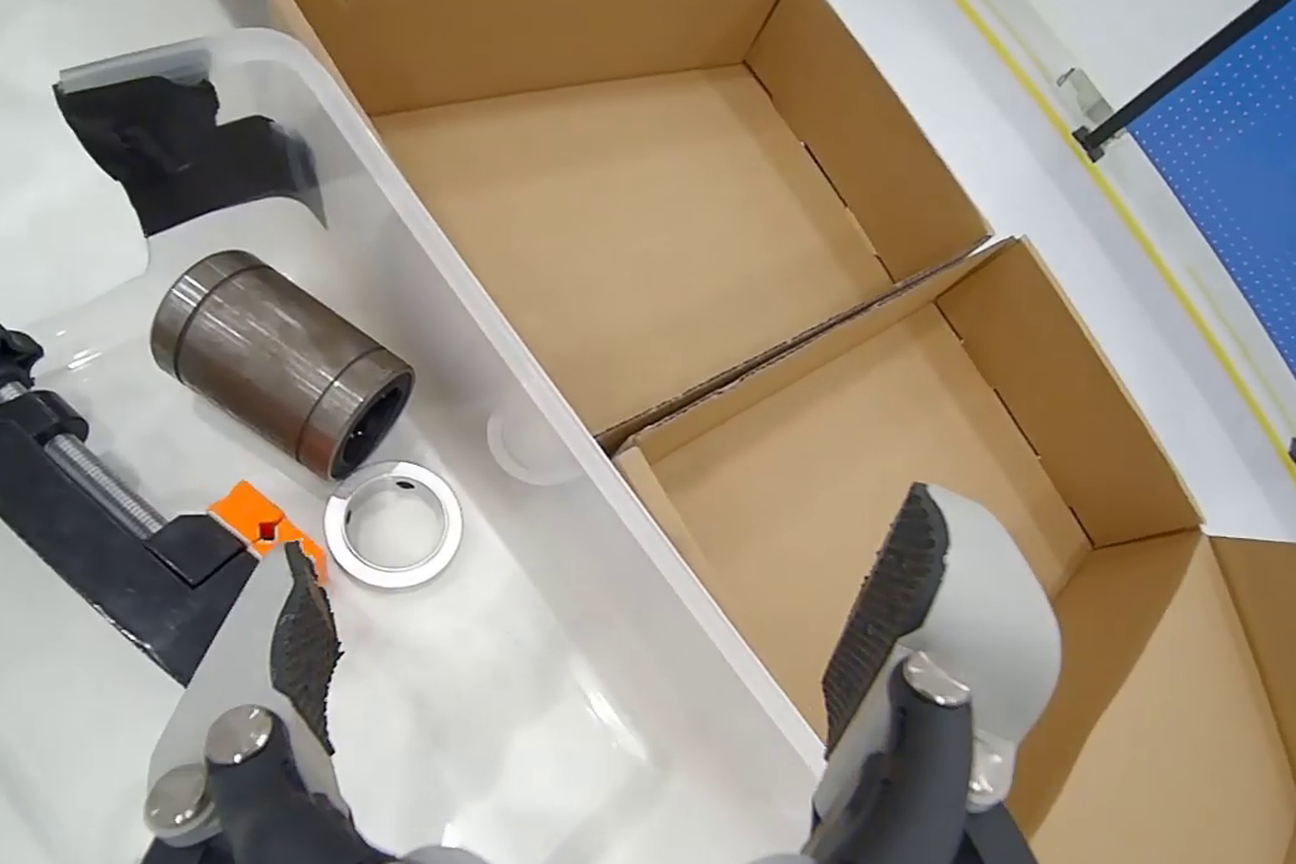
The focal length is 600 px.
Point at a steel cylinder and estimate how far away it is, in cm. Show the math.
Pixel: (250, 341)
Endpoints: (239, 418), (319, 302)
Span in pixels = √((319 - 239)² + (418 - 302)²) = 141 px
Physical span ≈ 4.7 cm
Distance from the camera = focal length · physical span / span in pixels = 600 · 4.7 / 141 = 20.0 cm
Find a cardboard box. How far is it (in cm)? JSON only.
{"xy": [1203, 801], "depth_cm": 27.7}
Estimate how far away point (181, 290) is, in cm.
18.3
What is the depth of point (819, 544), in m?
0.30
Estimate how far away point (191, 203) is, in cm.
19.0
